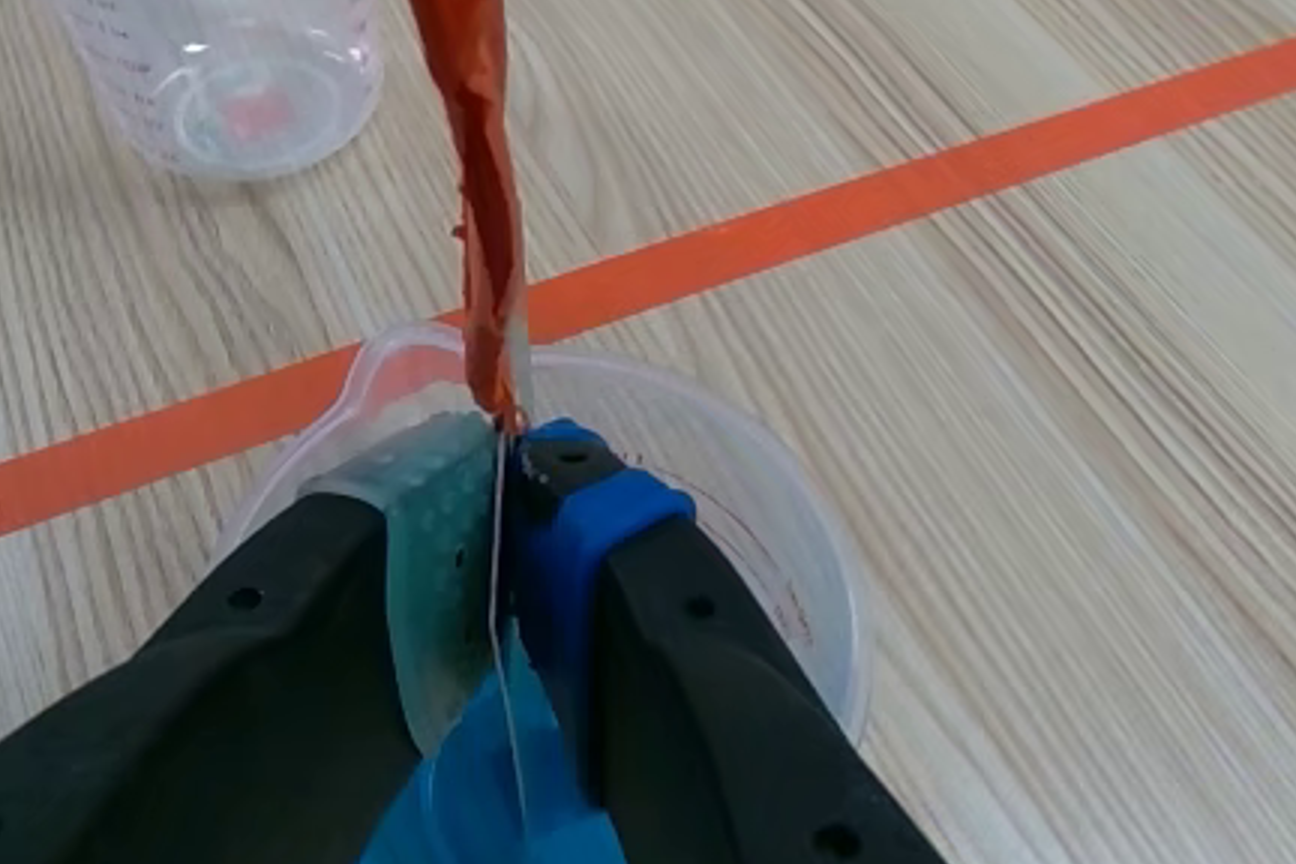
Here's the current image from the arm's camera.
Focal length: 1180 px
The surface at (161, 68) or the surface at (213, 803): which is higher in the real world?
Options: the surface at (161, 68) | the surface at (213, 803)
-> the surface at (213, 803)
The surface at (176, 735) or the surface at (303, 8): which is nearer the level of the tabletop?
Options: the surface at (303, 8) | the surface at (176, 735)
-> the surface at (303, 8)
